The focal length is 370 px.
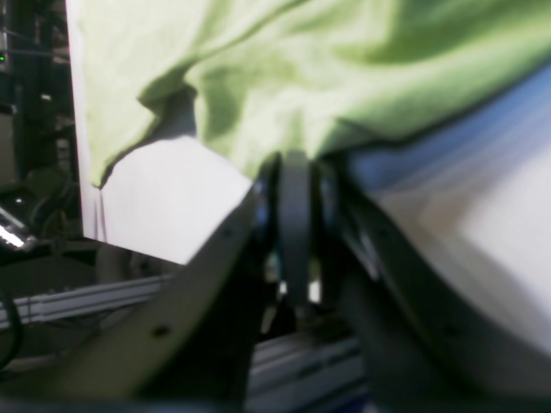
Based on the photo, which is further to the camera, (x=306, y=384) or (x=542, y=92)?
(x=306, y=384)

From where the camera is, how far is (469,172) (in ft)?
0.323

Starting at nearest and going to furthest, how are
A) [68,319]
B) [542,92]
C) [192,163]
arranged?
[542,92], [192,163], [68,319]

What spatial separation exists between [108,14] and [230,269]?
0.435m

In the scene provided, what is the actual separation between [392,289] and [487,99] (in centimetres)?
6.2

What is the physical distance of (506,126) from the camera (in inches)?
3.52

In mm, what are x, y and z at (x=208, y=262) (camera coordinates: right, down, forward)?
(-13, 12, 77)

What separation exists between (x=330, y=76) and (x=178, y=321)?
9.8cm

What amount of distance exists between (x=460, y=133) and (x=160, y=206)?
270 mm

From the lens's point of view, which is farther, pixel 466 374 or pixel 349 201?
pixel 349 201

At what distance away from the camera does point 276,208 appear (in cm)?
9.7

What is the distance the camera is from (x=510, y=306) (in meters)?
0.091

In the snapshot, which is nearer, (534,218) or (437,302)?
(437,302)

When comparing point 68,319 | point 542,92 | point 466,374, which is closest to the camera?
point 466,374

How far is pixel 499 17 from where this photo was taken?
0.087m

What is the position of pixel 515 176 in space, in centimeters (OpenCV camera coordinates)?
(6.2, -0.8, 8.8)

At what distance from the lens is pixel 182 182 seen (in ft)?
0.906

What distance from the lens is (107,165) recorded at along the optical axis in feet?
1.544

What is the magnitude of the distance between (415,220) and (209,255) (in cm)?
6.8

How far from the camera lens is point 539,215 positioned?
84 millimetres

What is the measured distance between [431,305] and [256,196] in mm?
52

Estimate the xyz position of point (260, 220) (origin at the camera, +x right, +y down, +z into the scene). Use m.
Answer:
(-0.003, 0.003, 0.090)

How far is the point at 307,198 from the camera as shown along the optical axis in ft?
0.313
